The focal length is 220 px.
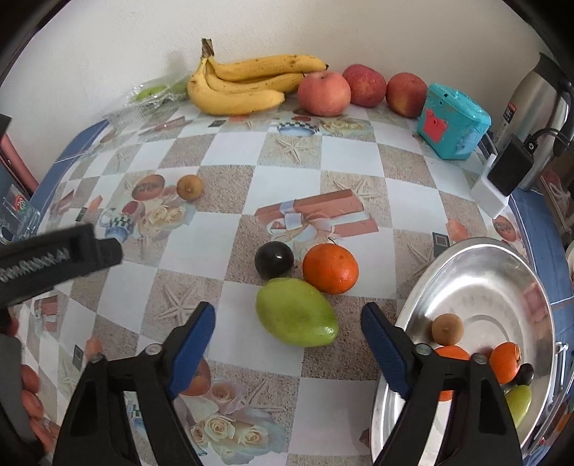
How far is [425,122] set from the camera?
218mm

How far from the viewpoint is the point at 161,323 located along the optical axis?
0.484 feet

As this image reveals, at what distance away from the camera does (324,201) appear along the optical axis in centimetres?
19.1

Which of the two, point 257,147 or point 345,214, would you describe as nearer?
point 345,214

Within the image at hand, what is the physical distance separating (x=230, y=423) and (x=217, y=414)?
0.036 ft

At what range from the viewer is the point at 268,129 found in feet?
0.805

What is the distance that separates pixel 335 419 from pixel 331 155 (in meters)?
0.239

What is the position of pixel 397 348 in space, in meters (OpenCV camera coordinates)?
(0.044, 0.040, 0.073)

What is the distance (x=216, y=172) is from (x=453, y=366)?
9.65 inches

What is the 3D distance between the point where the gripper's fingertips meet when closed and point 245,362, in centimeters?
5.2

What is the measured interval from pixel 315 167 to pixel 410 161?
0.118m

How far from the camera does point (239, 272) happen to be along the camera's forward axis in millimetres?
165

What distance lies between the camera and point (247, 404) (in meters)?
0.120

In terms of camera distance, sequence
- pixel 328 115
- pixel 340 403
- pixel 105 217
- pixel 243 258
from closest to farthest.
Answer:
1. pixel 340 403
2. pixel 243 258
3. pixel 105 217
4. pixel 328 115

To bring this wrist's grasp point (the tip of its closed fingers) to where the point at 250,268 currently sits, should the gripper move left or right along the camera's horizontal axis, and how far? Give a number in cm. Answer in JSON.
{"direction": "left", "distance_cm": 2.8}

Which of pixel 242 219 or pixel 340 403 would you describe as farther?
pixel 242 219

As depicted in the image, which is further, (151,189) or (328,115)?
(328,115)

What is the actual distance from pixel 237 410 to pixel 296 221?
0.154 metres

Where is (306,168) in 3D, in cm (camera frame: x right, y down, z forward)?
(2.1, -7.8, 21.1)

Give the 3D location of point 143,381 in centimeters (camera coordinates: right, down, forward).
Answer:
(-4.8, 4.5, 5.2)

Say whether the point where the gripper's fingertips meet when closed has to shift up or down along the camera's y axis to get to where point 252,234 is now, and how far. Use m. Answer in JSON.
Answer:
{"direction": "up", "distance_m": 0.046}

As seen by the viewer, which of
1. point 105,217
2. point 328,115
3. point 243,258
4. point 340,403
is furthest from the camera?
point 328,115

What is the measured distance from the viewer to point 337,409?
0.115 meters

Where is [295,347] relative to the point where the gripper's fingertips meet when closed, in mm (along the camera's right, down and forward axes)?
(5, 32, 9)

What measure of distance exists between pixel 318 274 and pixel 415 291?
6.3 centimetres

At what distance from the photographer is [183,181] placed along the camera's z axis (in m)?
0.185

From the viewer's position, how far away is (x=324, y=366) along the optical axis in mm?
131
